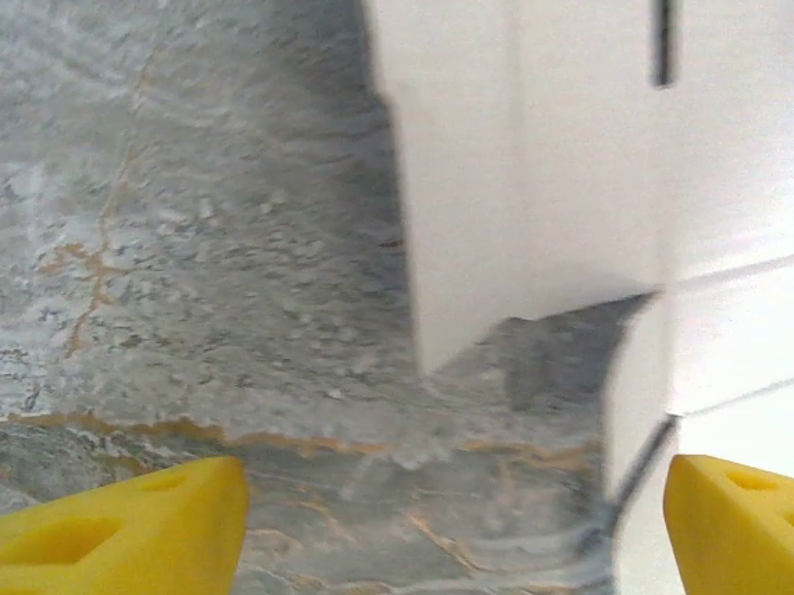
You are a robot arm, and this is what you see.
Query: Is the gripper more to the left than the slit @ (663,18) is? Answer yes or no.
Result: Yes.
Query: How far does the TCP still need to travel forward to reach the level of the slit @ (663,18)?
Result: 8.5 centimetres.
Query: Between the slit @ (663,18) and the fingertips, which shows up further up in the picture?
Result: The slit @ (663,18).
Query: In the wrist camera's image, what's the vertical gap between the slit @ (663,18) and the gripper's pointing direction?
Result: Up by 7.3 centimetres.
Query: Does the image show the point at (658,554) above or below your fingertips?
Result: Below.
